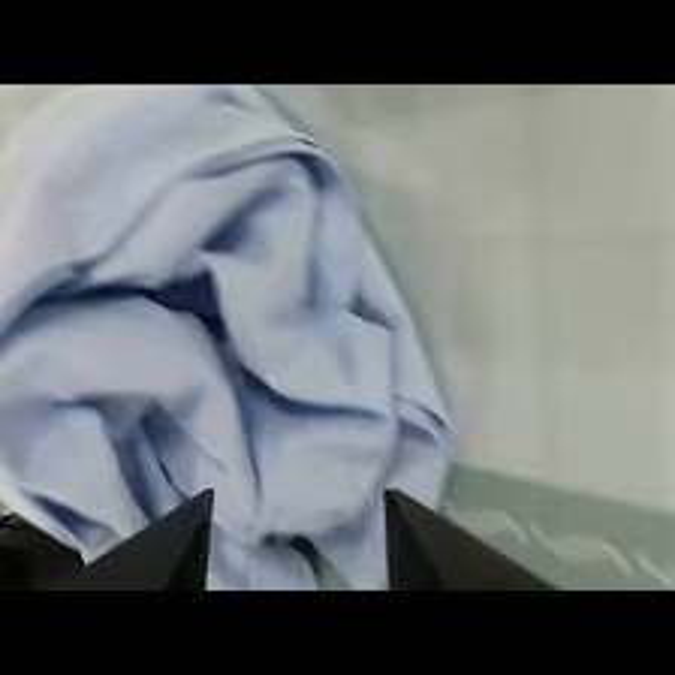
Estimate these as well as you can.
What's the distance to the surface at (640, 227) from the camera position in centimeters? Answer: 20.1 centimeters
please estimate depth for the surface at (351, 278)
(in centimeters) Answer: 26.7 centimeters
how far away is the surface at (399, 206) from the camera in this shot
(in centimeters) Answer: 25.5 centimeters
